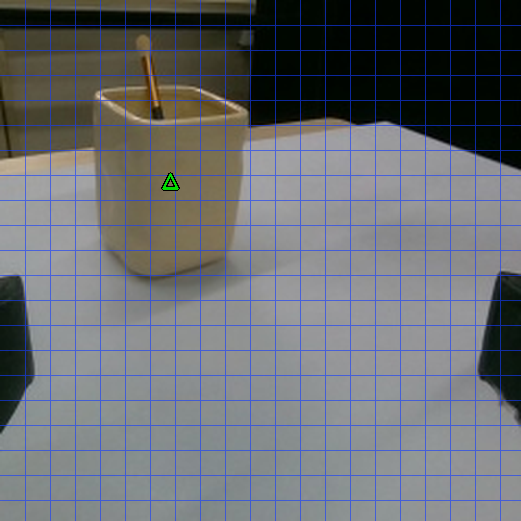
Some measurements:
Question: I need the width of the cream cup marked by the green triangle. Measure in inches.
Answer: 3.8 in

